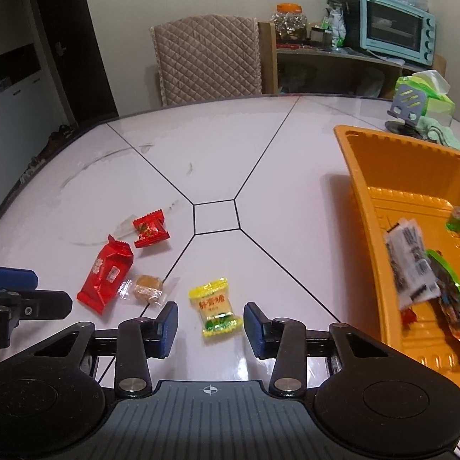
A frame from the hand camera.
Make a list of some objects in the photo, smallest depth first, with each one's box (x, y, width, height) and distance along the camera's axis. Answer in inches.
white snack packet: [385, 219, 56, 92], 5.5 in
yellow candy packet: [188, 278, 54, 59], 7.8 in
red snack packet: [77, 235, 56, 79], 8.4 in
red snack packet: [132, 209, 38, 39], 9.7 in
beige quilted chair: [150, 15, 114, 91], 34.9 in

